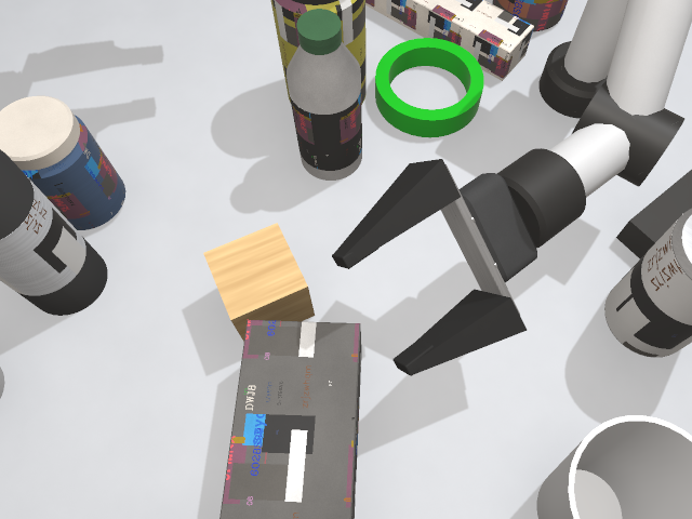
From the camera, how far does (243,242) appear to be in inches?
16.71

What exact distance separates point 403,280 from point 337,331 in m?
0.10

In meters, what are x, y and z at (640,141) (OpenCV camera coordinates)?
(0.198, -0.079, 0.380)

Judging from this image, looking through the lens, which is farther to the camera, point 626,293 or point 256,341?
point 626,293

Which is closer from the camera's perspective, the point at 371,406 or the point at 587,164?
the point at 587,164

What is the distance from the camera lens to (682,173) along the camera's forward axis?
50.5 cm

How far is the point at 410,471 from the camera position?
40.4 centimetres

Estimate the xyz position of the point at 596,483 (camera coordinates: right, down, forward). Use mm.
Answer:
(172, 155, 391)

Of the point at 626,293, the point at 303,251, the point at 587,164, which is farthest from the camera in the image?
the point at 303,251

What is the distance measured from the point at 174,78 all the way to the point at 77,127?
164 millimetres

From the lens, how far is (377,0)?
0.59m

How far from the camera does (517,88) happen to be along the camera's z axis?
1.819 feet

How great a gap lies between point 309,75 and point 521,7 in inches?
10.72

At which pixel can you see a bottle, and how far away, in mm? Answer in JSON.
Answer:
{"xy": [325, 97], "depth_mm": 421}

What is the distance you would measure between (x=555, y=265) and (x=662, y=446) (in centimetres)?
18.1

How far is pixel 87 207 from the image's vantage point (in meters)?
0.47

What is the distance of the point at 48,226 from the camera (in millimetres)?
393

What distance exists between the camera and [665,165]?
1.670 feet

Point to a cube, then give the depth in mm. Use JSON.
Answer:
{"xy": [260, 279], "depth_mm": 411}
